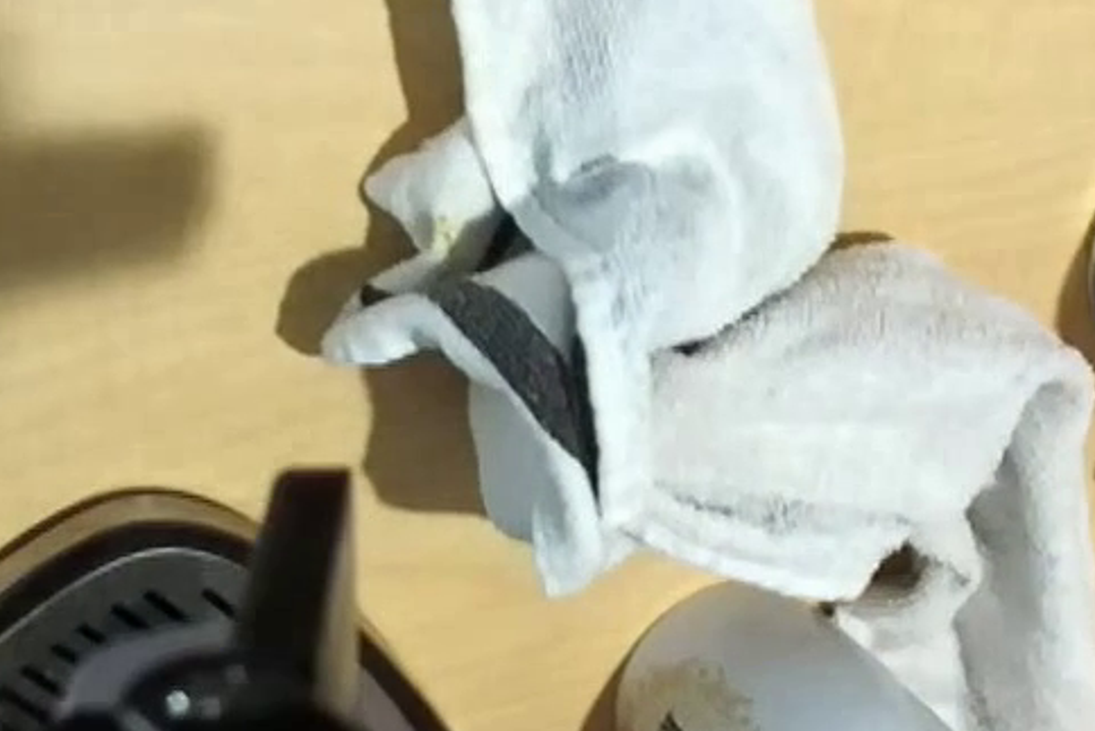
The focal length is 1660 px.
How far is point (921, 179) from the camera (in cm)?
46.1
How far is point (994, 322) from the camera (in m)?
0.416
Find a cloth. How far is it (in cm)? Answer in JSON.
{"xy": [618, 200], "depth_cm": 36.2}
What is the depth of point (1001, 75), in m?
0.456
